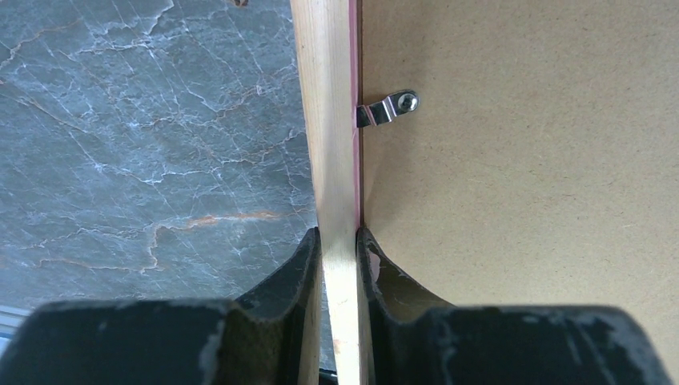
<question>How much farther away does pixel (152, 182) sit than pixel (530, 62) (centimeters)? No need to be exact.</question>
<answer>6 cm.</answer>
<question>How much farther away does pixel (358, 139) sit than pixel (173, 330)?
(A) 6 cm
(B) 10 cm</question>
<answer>(B)</answer>
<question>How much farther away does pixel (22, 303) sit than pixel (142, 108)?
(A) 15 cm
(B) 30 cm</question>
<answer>(A)</answer>
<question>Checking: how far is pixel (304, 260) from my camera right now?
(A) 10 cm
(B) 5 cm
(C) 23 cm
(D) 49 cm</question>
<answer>(A)</answer>
